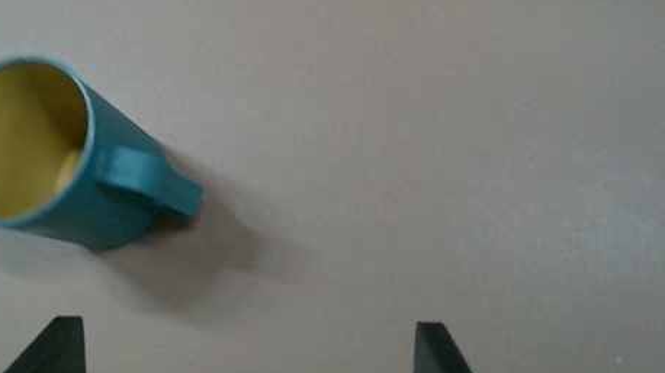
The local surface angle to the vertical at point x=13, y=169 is 3 deg.
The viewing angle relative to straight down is 16 deg.
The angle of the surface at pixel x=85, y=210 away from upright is 0 deg.
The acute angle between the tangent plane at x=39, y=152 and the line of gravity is 4 deg.
